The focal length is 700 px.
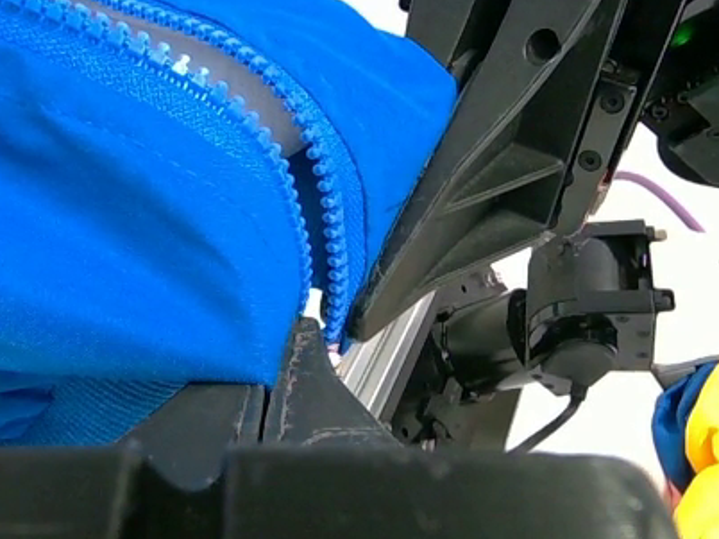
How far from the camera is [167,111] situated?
0.105 meters

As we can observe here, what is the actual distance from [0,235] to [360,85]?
0.079 m

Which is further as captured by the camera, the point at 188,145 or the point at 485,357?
the point at 485,357

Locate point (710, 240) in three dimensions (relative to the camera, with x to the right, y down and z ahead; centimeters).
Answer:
(18.9, -1.6, 39.1)

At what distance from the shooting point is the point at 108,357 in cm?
10.4

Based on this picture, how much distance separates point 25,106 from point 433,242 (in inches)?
4.21

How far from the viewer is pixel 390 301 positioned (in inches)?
6.90

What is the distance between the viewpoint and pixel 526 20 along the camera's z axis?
0.547ft

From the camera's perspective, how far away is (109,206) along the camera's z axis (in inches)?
4.19

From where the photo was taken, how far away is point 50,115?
0.104 metres

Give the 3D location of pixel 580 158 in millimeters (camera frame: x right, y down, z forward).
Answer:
(63, -32, 205)

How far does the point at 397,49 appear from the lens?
0.540 ft

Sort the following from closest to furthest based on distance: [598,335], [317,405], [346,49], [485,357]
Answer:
1. [317,405]
2. [346,49]
3. [598,335]
4. [485,357]

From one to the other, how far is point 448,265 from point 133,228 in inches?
4.18

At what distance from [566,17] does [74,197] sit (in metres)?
0.118

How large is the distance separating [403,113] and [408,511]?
0.131m

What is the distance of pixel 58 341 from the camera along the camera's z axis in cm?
10.3

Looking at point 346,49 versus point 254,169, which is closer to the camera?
point 254,169

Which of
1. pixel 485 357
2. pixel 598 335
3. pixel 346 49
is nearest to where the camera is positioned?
pixel 346 49

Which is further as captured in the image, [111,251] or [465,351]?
[465,351]

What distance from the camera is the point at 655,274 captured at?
390 mm

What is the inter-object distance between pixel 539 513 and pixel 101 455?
0.023 meters

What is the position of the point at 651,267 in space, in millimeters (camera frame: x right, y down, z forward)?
(158, -1, 392)
